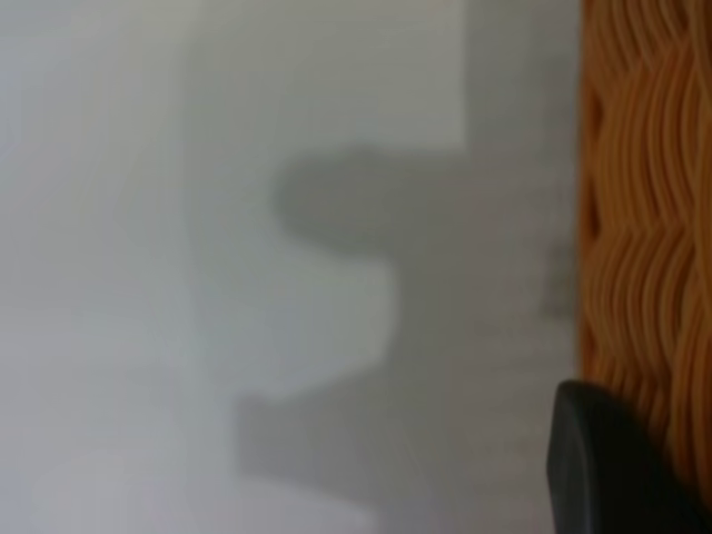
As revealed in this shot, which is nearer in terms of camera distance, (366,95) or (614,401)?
(614,401)

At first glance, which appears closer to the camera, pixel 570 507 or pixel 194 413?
pixel 570 507

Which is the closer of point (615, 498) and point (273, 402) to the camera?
point (615, 498)

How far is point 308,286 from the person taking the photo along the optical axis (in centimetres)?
22.0

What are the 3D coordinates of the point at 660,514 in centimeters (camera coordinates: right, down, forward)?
(3.7, 3.0, 8.6)

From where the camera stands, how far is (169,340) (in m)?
0.223

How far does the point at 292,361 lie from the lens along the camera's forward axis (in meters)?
0.221

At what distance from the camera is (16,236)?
22.6 centimetres

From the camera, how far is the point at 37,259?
22.5 cm

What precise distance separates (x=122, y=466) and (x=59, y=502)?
0.024 metres

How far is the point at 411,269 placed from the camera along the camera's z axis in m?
0.218

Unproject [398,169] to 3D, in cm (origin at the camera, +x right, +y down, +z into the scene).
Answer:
(1.1, -3.4, 21.7)

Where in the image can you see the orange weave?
(645,223)

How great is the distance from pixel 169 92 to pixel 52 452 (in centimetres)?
12.4

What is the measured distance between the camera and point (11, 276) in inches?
8.93

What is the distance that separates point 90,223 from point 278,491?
0.107m

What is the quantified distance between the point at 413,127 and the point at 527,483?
0.392 feet

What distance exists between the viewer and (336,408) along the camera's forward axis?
0.725ft
